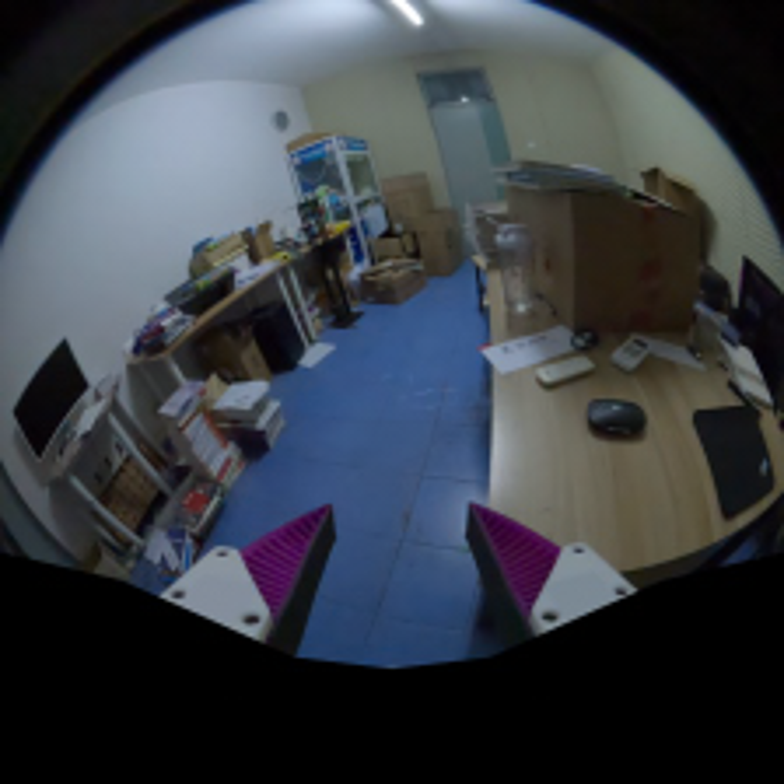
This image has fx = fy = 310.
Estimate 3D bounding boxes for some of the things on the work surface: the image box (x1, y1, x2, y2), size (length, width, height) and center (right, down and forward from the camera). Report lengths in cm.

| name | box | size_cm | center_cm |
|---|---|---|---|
| black computer mouse | [588, 399, 648, 438] | [9.3, 4.3, 3.1] | [32.5, 3.8, 35.5] |

